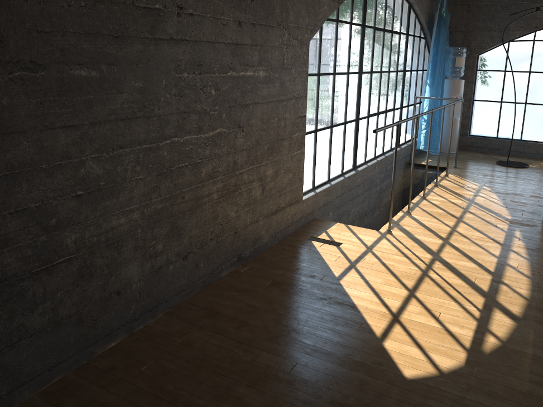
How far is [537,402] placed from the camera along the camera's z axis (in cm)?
197

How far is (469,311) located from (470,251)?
0.91 metres

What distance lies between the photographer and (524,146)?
6.78m

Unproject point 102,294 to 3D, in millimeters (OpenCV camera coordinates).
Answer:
(-715, 383, 2125)

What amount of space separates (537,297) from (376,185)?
8.65 feet

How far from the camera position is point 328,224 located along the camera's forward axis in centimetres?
386

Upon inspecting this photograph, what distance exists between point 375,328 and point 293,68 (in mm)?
1746

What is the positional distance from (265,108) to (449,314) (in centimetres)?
156

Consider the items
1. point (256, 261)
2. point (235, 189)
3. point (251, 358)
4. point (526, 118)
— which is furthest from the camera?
point (526, 118)

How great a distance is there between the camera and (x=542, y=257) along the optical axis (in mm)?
3355

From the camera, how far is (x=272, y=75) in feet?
9.92

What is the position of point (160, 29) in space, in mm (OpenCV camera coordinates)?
(-493, -769, 2119)

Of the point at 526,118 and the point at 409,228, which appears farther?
the point at 526,118

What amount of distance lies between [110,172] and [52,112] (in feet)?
1.23

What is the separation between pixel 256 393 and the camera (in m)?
1.97

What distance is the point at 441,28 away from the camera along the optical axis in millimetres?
6168

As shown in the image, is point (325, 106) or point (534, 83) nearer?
point (534, 83)

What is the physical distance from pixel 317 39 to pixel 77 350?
97.7 ft

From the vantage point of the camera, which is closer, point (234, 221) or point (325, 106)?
point (234, 221)

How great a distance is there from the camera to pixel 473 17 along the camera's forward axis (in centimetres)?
667

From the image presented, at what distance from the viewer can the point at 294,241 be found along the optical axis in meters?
3.51

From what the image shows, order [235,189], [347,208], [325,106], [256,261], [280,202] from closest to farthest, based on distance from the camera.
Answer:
[235,189]
[256,261]
[280,202]
[347,208]
[325,106]

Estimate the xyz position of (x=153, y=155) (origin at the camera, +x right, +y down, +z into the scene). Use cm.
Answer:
(-54, -22, 223)
